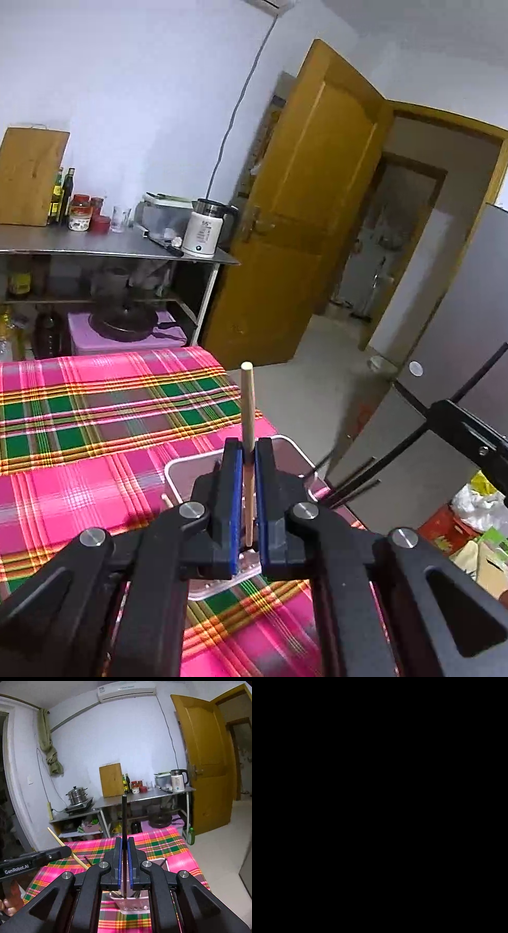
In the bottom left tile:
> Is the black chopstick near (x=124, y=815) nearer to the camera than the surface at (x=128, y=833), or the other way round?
black chopstick near (x=124, y=815)
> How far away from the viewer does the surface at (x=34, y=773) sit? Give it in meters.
1.155
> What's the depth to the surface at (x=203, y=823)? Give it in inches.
56.5
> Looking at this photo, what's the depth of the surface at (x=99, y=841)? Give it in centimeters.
69.1
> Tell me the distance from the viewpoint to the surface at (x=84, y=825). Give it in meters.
1.406
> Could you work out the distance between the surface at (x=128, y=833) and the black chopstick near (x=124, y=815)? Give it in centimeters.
172.3
